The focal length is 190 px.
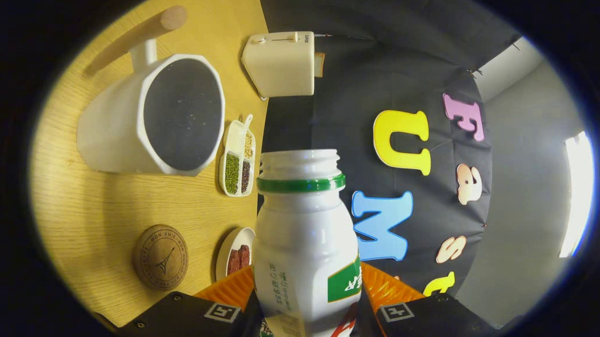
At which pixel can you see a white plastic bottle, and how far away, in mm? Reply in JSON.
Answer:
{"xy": [307, 248], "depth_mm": 69}

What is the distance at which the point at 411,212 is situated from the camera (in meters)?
0.660

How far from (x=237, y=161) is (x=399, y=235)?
0.672m

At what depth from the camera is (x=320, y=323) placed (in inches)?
2.56

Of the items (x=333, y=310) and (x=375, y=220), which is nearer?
(x=333, y=310)

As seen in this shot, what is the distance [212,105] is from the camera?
0.105 m

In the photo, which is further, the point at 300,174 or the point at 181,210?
the point at 181,210

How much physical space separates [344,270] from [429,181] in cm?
80.2

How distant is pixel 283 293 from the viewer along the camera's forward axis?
69 millimetres

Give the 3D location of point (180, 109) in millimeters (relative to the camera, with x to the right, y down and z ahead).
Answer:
(-74, -43, 97)

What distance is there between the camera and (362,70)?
2.440 feet

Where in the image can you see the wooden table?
[108,202]

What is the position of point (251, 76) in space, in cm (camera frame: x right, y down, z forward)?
(-11.6, -25.2, 39.6)

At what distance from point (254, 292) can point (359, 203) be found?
63.4 centimetres

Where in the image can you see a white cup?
(158,117)

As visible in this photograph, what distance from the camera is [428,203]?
0.664m

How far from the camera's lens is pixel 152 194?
141mm

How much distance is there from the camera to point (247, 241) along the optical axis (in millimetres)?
328

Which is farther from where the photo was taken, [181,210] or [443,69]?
[443,69]

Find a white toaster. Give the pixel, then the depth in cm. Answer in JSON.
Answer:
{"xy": [281, 64], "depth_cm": 35.9}

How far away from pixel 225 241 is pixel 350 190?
0.508 m

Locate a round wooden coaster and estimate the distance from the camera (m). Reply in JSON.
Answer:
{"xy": [161, 258], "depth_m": 0.128}
